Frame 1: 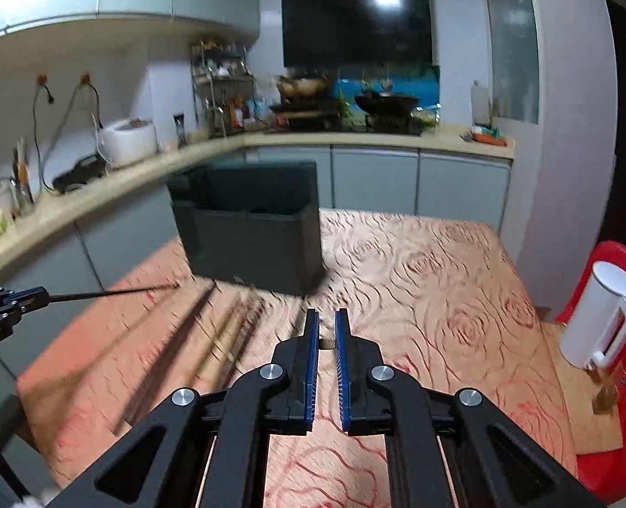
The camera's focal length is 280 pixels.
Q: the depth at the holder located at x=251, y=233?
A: It's 34.0 cm away.
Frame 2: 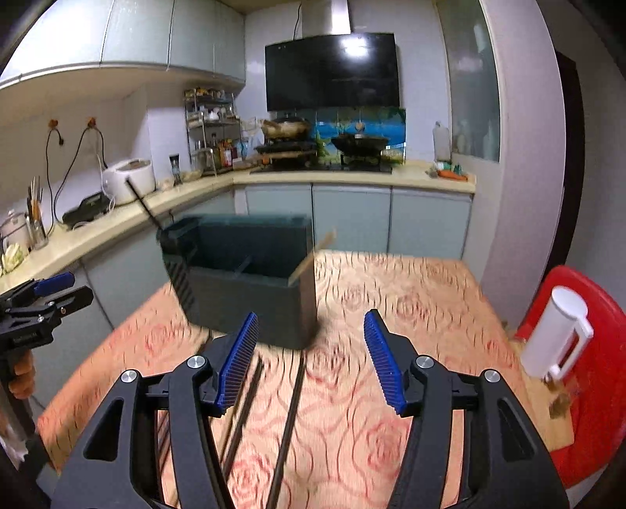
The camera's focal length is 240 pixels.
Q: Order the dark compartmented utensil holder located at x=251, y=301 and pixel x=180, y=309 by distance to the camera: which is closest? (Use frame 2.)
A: the dark compartmented utensil holder located at x=251, y=301
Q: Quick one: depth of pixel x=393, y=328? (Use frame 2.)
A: Roughly 32.9 cm.
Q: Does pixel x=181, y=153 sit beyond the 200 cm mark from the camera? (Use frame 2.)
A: No
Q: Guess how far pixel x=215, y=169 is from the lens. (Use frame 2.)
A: Looks like 130.4 cm.
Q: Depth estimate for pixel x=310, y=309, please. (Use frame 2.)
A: Roughly 31.3 cm.
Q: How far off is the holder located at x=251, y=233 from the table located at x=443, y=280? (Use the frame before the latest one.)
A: Roughly 27.2 cm.
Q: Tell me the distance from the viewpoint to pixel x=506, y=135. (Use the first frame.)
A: It's roughly 92.0 cm from the lens.
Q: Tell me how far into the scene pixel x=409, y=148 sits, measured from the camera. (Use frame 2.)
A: Depth: 134.0 cm.
